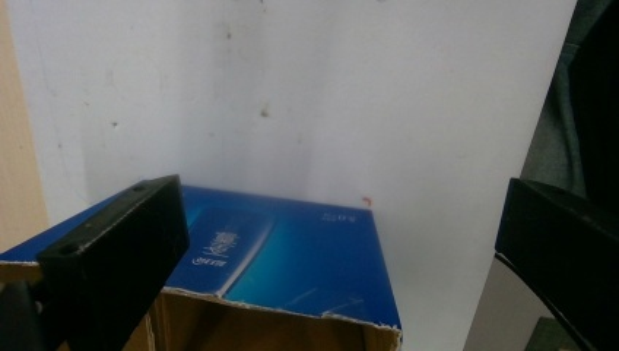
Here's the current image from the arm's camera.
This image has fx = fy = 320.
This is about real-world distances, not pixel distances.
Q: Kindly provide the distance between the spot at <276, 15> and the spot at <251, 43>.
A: It's about 3.3 centimetres.
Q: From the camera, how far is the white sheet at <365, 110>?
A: 29.9 centimetres or so.
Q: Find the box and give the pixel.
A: <292, 256>
